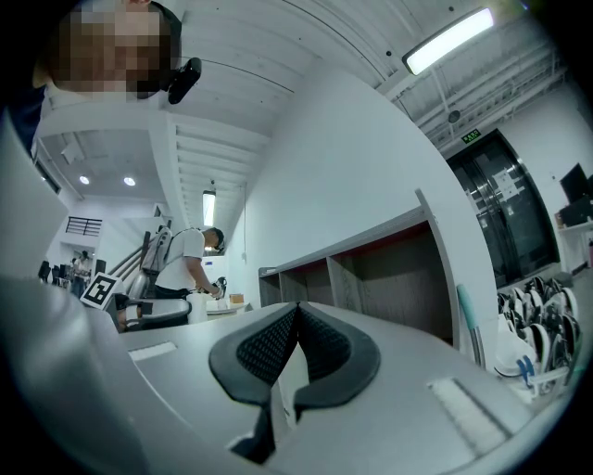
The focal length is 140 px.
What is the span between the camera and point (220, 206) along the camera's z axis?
270.3cm

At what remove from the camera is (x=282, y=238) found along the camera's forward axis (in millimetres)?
913

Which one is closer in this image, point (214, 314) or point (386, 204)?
point (386, 204)

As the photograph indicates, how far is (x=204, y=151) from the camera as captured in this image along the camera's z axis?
4.972 ft

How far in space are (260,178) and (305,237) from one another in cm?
109.2

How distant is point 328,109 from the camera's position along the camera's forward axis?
0.604 metres

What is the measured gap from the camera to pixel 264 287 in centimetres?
82.3

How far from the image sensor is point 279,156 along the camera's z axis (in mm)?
1093

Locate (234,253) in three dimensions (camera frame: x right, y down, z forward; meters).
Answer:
(-1.104, 0.326, 2.306)

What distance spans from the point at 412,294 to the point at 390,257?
11.3 centimetres

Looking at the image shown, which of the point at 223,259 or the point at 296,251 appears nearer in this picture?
the point at 296,251

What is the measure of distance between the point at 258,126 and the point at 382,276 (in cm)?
174.7

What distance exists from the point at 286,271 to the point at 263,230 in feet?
2.303

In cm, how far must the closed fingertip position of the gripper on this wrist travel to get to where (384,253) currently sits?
34.9

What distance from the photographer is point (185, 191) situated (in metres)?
2.098

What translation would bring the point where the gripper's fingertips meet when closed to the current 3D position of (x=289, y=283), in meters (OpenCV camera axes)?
(-0.031, 0.162, 0.494)

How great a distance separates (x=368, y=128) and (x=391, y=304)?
1.957ft

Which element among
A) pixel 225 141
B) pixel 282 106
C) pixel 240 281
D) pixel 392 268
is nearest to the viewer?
pixel 392 268

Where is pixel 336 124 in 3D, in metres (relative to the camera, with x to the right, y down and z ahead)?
(0.185, -0.527, 0.552)

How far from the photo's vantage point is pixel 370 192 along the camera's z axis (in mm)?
419

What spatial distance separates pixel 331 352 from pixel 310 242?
23.57 inches

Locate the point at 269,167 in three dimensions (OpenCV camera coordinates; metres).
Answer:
(-0.283, -0.664, 1.277)

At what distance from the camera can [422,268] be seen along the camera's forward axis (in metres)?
0.263

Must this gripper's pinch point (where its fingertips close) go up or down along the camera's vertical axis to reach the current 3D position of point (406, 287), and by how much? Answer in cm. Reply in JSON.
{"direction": "down", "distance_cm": 7.9}

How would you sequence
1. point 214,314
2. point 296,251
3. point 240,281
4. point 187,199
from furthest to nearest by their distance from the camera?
point 187,199 → point 240,281 → point 214,314 → point 296,251

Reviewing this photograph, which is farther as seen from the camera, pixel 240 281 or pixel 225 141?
pixel 240 281

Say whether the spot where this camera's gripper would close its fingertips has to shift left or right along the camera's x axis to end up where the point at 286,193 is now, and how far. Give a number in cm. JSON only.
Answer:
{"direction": "left", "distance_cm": 6.9}
